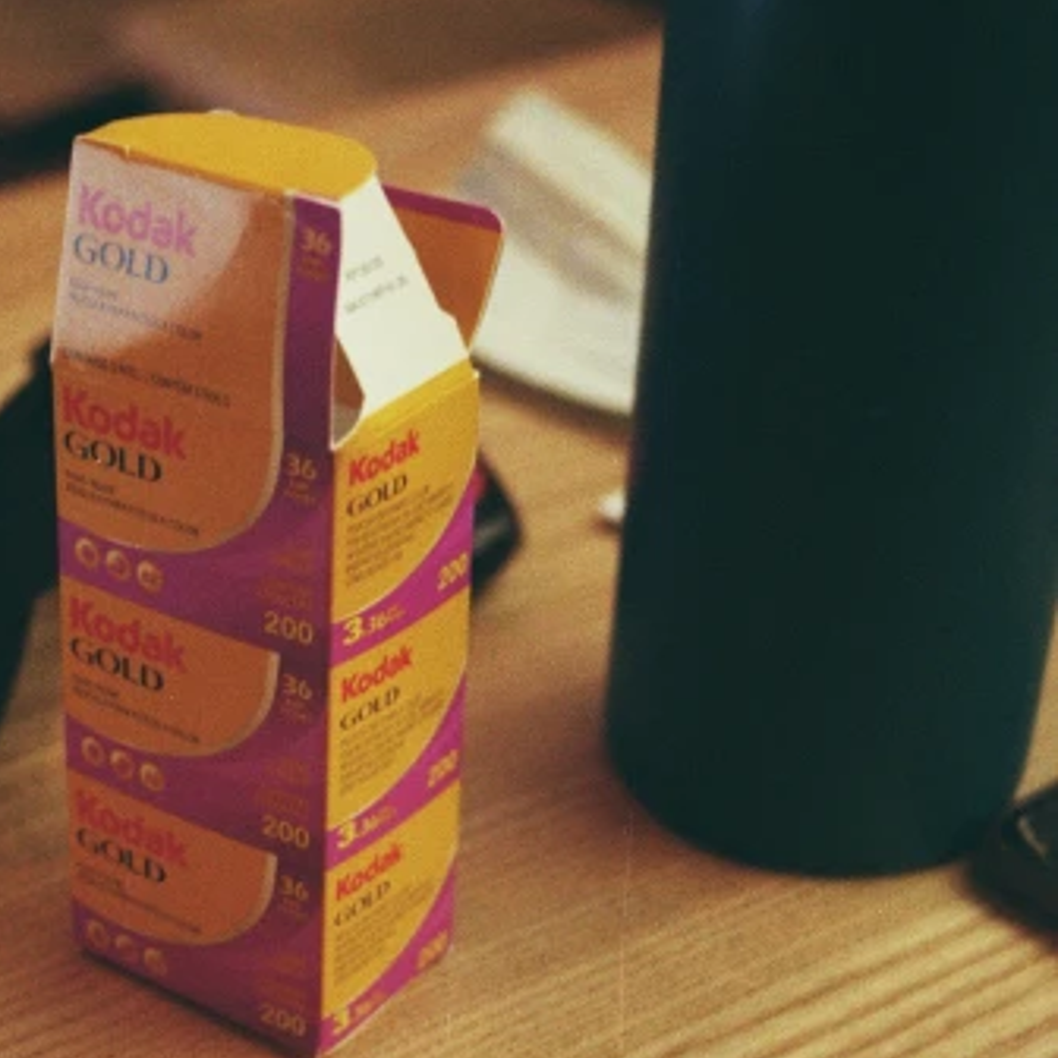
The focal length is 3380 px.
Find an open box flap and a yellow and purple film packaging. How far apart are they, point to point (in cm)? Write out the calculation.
Open box flap: pixel (455, 250), depth ≈ 52.7 cm
Yellow and purple film packaging: pixel (262, 565), depth ≈ 51.4 cm
Gap across the image ≈ 5.7 cm
Depth gap = 52.7 − 51.4 = 1.3 cm
Straight-line distance = √(gap across the image² + depth gap²) = √(5.7² + 1.3²) = 5.8 cm
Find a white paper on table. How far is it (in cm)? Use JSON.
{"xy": [565, 253], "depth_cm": 75.3}
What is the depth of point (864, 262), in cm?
53.1
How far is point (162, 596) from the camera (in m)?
0.527
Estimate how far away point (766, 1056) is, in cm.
54.3
